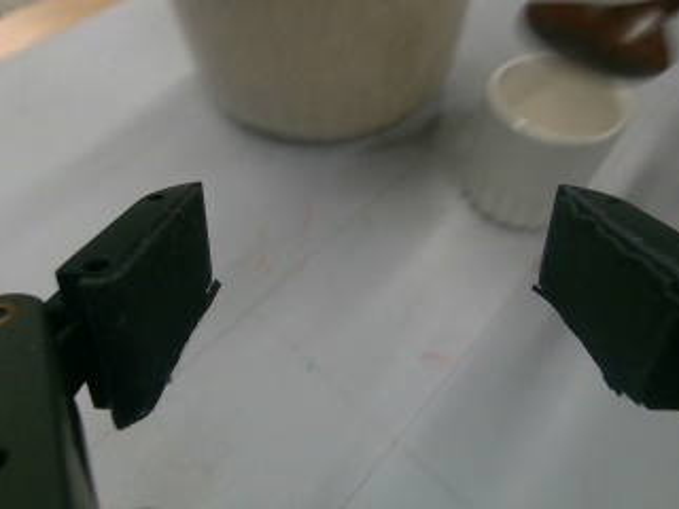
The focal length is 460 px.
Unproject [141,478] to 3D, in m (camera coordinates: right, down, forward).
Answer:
(-0.080, 0.091, 0.187)

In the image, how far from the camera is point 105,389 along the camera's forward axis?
76 millimetres

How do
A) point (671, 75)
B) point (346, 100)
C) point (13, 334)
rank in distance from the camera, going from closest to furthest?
point (13, 334)
point (346, 100)
point (671, 75)

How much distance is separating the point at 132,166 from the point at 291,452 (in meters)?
0.195

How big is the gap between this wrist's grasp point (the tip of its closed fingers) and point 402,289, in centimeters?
13.1

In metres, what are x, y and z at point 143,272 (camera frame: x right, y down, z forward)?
(-0.033, 0.003, 0.077)

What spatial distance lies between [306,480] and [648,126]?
0.976ft

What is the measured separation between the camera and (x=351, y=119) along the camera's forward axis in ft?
0.851

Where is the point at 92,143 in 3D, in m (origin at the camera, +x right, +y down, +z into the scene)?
(-0.157, -0.071, 0.294)

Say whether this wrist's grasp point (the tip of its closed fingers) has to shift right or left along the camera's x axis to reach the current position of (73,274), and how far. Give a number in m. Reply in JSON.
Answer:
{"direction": "left", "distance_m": 0.047}

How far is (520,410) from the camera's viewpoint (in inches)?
7.85

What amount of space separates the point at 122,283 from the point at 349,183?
0.689 ft

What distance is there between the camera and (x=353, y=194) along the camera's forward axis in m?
0.268

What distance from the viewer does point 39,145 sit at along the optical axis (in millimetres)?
293

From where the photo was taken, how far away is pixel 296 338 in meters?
0.220

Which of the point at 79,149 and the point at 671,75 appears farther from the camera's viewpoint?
the point at 671,75

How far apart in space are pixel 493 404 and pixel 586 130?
0.146m

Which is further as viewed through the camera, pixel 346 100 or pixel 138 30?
pixel 138 30

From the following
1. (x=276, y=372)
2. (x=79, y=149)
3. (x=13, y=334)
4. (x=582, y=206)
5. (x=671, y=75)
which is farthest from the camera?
(x=671, y=75)

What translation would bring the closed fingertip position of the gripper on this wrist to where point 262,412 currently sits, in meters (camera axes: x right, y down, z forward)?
(-0.040, 0.074, 0.094)

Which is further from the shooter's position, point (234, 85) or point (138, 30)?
point (138, 30)

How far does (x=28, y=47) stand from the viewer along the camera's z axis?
1.156 feet

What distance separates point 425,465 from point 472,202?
145 millimetres

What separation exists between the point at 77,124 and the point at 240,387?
21.6cm

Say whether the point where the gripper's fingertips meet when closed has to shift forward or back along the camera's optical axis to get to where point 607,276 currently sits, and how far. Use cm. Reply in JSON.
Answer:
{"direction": "back", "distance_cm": 2.3}

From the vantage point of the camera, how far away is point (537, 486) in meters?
0.183

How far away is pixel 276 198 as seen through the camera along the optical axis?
267 mm
